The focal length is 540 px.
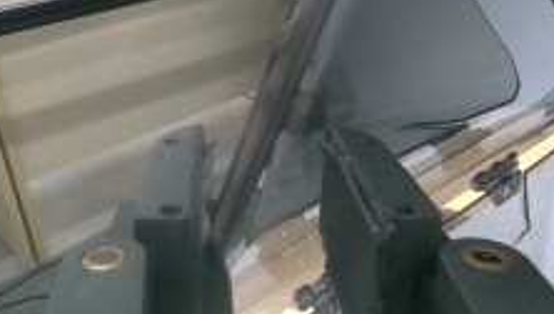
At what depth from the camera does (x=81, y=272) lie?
0.214 feet

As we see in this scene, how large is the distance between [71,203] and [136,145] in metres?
0.38

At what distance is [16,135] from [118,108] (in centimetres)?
28.0

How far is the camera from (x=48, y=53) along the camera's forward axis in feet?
4.08

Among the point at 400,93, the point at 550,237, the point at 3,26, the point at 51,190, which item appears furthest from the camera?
the point at 51,190

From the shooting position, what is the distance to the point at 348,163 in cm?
9.7

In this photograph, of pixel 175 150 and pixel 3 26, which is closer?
pixel 175 150

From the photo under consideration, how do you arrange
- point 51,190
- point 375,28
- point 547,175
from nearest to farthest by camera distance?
point 375,28 < point 547,175 < point 51,190

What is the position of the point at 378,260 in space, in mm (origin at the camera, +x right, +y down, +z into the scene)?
(14, 15, 79)

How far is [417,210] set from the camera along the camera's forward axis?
80 millimetres

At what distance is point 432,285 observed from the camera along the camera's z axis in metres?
0.08

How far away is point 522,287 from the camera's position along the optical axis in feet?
0.22

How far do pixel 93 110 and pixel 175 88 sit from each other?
256 mm

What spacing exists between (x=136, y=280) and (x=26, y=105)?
1.33m

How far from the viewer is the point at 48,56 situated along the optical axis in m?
1.24

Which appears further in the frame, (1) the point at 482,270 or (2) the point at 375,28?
(2) the point at 375,28

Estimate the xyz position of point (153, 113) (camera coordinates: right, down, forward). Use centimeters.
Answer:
(-35.2, -12.4, 150.7)

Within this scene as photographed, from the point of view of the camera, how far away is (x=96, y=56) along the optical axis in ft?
4.35

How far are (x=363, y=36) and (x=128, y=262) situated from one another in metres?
0.07

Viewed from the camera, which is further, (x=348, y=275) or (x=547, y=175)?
(x=547, y=175)

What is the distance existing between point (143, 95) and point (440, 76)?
136.9 cm

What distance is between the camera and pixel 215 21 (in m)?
1.54

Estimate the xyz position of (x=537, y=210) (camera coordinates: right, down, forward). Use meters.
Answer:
(0.120, 0.025, 0.268)
